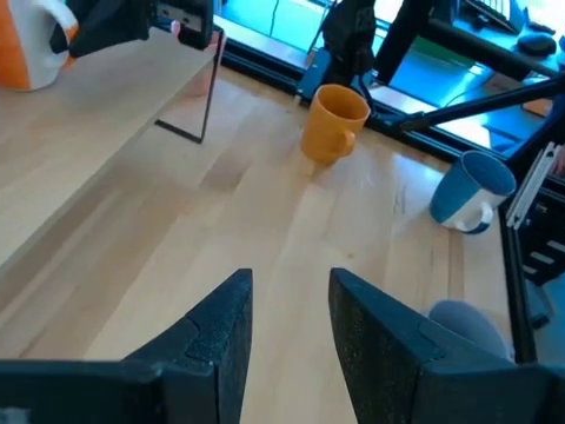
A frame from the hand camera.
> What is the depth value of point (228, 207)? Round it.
approx. 53 centimetres
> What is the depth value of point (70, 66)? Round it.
approx. 39 centimetres
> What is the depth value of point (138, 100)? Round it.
approx. 39 centimetres
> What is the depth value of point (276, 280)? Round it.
approx. 48 centimetres
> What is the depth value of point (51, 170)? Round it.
approx. 30 centimetres
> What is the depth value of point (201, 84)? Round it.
approx. 64 centimetres
